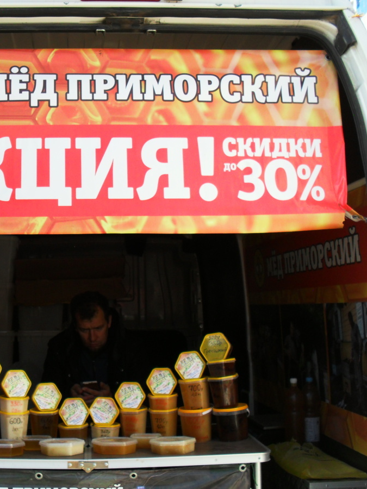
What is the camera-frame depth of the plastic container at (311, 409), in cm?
285.0
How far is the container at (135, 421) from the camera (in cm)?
236.0
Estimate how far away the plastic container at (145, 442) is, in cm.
229.5
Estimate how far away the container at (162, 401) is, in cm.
250.7
